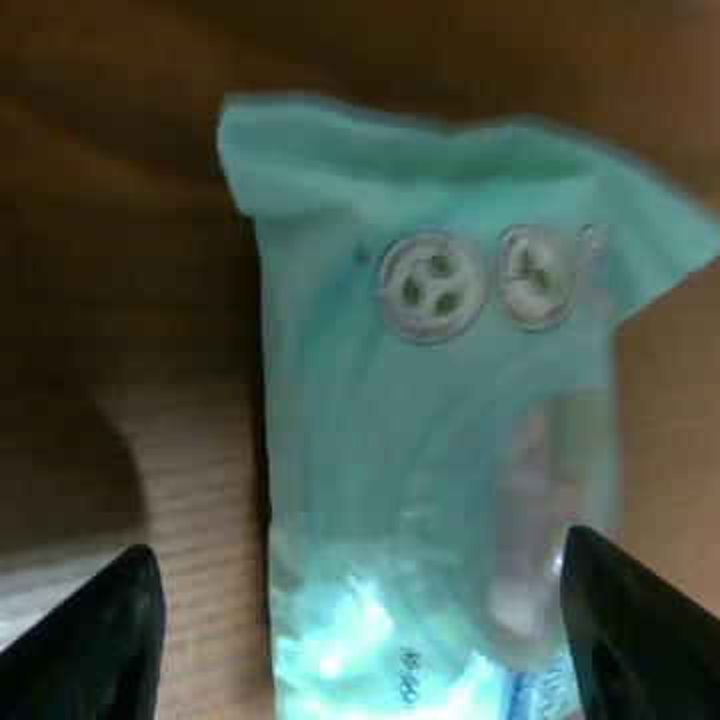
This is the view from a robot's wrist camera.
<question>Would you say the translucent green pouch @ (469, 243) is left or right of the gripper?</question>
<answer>The translucent green pouch @ (469, 243)? right.</answer>
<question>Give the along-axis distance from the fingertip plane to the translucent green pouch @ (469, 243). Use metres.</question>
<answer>0.034 m or so.</answer>
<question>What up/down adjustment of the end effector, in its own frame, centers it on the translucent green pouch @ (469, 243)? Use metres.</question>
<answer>Should be 0.044 m up.</answer>
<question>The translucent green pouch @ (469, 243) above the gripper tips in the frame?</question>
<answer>Yes.</answer>
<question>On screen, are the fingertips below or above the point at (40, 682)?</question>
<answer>In the 2D image, the fingertips are above the point at (40, 682).</answer>
